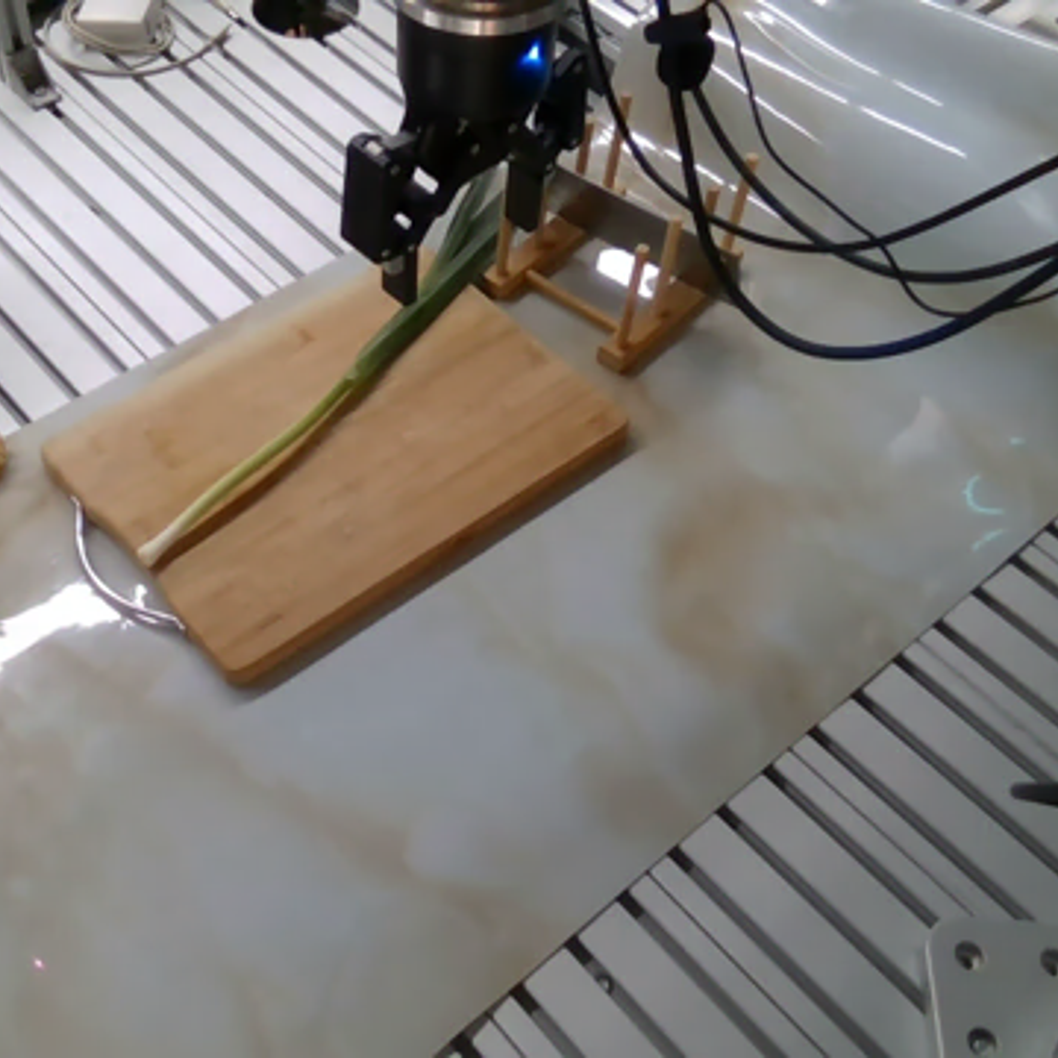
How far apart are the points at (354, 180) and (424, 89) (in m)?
0.055
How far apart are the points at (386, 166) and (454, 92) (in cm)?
4.5
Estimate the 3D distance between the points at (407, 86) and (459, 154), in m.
0.042
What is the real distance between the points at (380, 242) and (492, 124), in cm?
8.1
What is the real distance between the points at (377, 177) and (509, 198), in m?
0.137
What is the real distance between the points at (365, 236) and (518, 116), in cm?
9.5
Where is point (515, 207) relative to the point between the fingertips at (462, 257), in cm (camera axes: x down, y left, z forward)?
-3.0, -3.0, 1.1
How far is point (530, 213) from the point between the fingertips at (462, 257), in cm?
4.5
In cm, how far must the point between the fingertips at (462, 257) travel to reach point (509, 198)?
4.5
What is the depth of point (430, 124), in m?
0.643
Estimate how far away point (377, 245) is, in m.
0.667
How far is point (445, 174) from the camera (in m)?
0.664
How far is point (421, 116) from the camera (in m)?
0.641
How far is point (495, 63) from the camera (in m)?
0.609
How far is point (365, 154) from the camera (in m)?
0.638
